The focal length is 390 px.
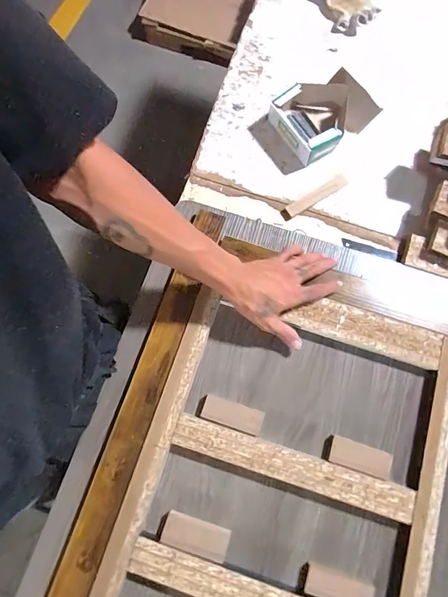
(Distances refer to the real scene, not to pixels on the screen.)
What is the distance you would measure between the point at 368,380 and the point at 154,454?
0.981ft

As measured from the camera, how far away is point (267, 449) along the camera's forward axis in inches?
20.24

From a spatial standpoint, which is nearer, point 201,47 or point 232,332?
point 232,332

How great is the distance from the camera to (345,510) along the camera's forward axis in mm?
511

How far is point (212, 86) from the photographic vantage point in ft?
5.062

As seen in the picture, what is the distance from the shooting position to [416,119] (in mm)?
622

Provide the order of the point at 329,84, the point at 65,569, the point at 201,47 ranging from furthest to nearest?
the point at 201,47 > the point at 329,84 > the point at 65,569

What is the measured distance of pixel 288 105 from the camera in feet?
2.123

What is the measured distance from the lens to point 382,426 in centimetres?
53.2

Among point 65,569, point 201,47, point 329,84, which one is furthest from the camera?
point 201,47

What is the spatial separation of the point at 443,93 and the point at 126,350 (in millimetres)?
659

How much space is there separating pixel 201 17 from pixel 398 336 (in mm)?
1479

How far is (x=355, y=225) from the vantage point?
1.992 feet

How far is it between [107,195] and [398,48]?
59.8 centimetres

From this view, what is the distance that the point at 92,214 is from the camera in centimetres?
39.3

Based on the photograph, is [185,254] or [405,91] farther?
[405,91]

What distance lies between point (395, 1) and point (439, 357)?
64.1cm

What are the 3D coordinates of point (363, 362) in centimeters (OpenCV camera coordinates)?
(19.6, 8.9, 55.1)

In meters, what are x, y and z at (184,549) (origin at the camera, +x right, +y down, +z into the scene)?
(-0.045, 0.296, 0.497)

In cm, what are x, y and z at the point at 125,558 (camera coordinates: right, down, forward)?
(-11.4, 30.3, 49.6)

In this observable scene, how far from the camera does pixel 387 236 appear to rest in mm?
602

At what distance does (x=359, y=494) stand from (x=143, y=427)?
0.282m

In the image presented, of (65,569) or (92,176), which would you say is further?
(65,569)
